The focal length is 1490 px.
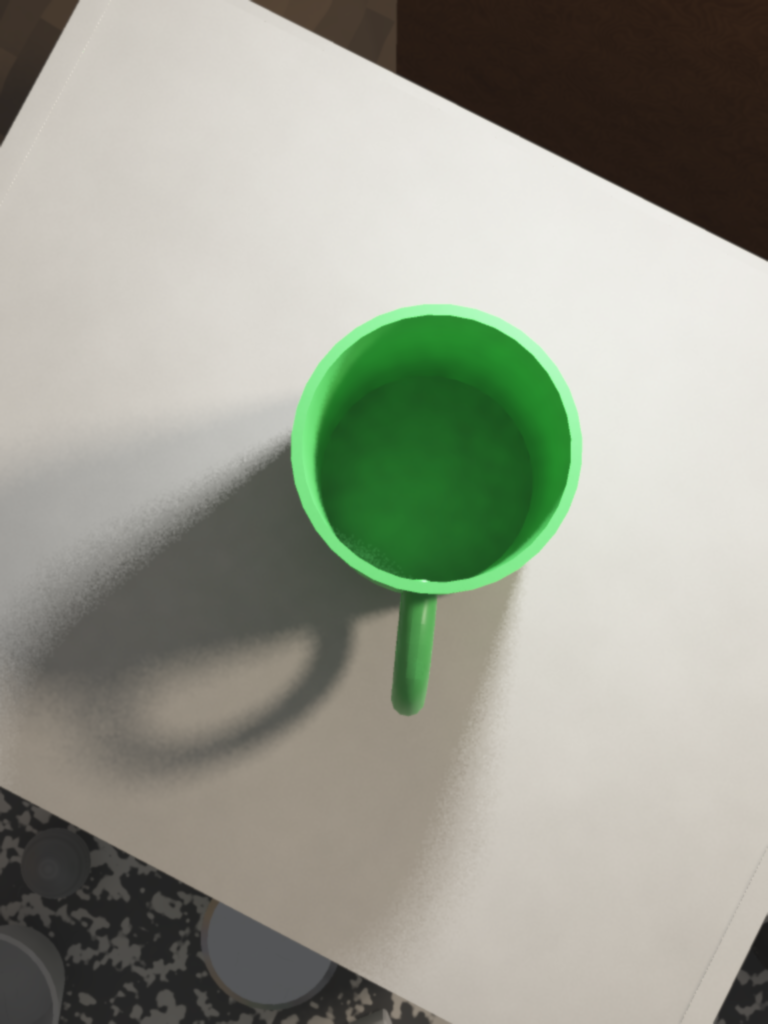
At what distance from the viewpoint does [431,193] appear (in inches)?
20.48

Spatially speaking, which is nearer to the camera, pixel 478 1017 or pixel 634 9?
pixel 478 1017

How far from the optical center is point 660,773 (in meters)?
0.51

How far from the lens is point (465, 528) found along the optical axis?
50.9cm

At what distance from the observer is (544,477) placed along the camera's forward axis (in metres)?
0.47

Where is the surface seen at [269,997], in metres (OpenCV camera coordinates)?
(-0.059, 0.250, 0.767)

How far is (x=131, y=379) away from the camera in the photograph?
51.7 cm

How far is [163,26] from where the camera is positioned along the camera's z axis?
0.52 meters

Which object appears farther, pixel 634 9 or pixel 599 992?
pixel 634 9

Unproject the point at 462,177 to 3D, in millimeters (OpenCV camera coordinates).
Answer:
(27, -117, 521)

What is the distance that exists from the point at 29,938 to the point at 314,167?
19.95 inches

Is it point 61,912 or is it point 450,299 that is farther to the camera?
point 61,912

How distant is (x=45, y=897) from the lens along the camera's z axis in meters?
0.85

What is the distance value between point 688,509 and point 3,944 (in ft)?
1.81

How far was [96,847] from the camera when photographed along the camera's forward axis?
2.891 feet

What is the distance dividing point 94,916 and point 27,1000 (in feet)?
0.20

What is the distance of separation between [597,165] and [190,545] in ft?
2.83

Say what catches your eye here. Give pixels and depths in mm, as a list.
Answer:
- mug (435, 461): 510 mm
